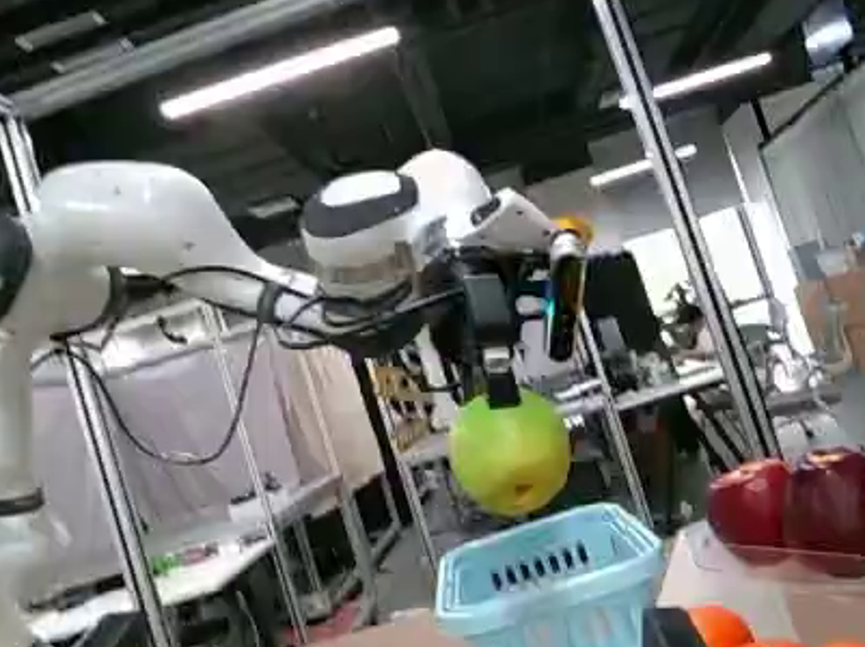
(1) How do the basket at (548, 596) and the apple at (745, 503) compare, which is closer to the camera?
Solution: The apple is closest.
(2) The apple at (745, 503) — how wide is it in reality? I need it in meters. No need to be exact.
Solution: Somewhere near 0.06 m.
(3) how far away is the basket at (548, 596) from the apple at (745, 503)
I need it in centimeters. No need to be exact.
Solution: Estimated: 22 cm.
